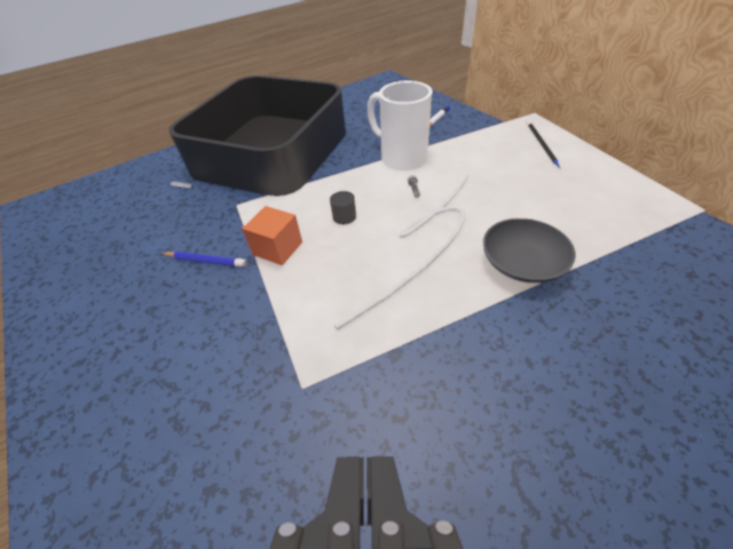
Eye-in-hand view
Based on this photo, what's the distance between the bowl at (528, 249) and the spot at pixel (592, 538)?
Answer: The segment joining the bowl at (528, 249) and the spot at pixel (592, 538) has a length of 273mm.
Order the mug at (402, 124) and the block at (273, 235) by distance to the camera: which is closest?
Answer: Looking at the mug at (402, 124) and the block at (273, 235), the camera sits closer to the block.
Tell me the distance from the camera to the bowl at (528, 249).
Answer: The bowl at (528, 249) appears at a camera distance of 427mm.
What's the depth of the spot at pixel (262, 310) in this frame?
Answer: The range from the camera to the spot at pixel (262, 310) is 400mm.
